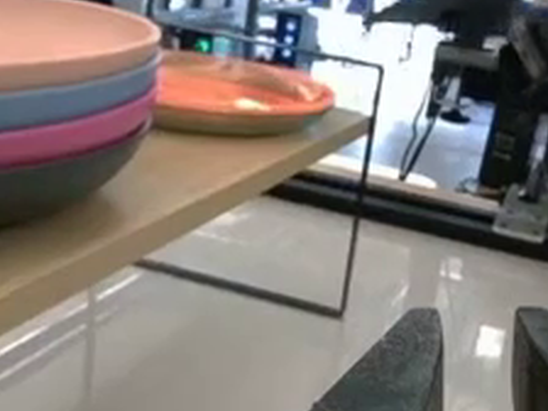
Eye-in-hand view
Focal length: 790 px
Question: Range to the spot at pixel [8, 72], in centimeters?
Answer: 23.9

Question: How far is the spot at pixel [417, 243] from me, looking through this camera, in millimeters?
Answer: 728

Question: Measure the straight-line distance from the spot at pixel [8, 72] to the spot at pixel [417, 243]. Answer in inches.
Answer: 21.1

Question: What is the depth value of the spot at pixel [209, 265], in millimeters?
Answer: 629

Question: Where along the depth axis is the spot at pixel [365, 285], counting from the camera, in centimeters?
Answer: 62.3

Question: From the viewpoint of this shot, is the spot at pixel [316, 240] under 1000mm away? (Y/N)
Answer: Y.

